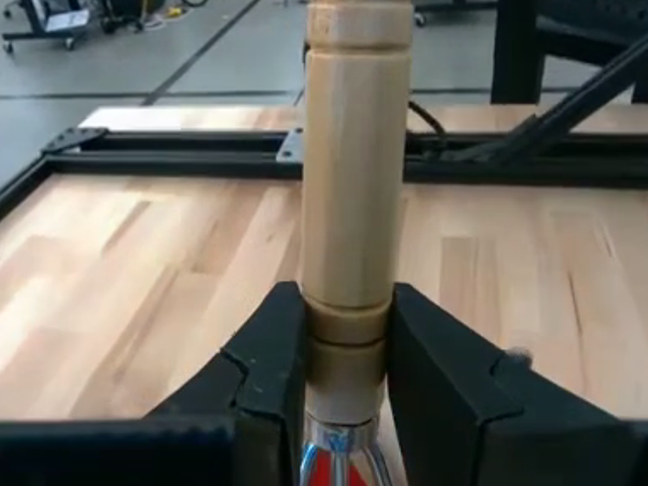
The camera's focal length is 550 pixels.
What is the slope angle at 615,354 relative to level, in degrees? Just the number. 0
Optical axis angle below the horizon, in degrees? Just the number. 37
